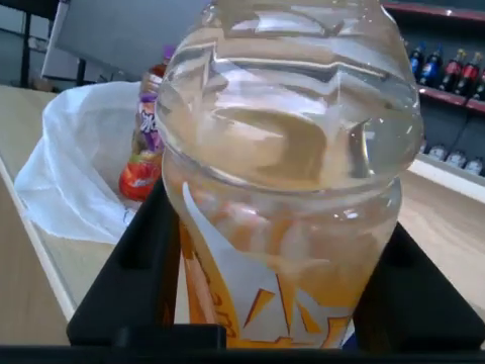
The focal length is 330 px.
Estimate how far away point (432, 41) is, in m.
1.74
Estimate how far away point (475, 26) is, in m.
1.51
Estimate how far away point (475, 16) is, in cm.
145.2
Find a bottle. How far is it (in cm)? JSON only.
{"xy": [471, 70], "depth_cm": 161.2}
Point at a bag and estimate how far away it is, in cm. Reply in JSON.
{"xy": [67, 188], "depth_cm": 40.2}
